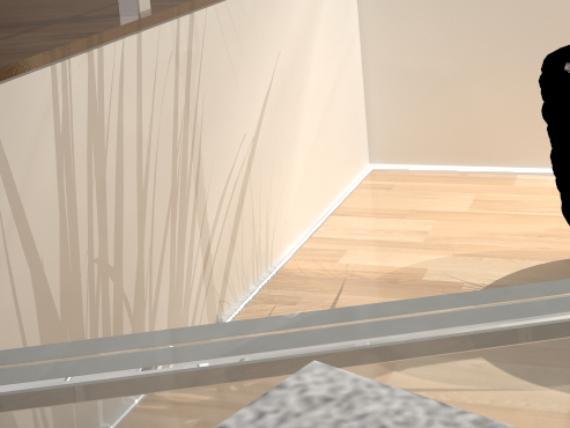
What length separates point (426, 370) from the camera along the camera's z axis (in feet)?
1.55

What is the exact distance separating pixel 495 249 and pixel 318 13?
0.50 meters

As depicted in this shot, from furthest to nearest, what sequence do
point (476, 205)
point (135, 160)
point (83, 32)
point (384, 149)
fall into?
point (384, 149) → point (476, 205) → point (135, 160) → point (83, 32)

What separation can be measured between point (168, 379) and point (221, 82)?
97cm

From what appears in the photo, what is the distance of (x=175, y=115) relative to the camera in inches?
51.4

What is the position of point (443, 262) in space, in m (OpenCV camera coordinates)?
(0.24, 0.07, 1.59)

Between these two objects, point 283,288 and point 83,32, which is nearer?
point 83,32

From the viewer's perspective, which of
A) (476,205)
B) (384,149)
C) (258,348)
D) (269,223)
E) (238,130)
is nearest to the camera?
(258,348)

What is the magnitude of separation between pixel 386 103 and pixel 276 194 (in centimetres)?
46

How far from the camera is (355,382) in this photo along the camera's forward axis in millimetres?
269

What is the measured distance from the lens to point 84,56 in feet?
3.65

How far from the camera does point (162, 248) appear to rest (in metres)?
1.30

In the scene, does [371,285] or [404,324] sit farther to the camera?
[371,285]

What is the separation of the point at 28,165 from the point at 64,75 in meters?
0.11

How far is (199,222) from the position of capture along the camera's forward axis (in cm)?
139

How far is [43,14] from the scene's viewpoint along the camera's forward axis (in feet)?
4.33

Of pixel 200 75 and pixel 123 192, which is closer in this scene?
pixel 123 192

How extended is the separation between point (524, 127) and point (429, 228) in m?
0.33

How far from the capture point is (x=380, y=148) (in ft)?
6.68

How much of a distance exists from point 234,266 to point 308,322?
97 centimetres

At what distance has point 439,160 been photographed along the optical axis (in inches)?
78.6

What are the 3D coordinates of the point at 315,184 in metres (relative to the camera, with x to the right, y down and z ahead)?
(0.05, -0.05, 1.78)

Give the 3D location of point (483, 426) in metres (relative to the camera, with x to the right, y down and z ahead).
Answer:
(0.05, 0.05, 0.25)
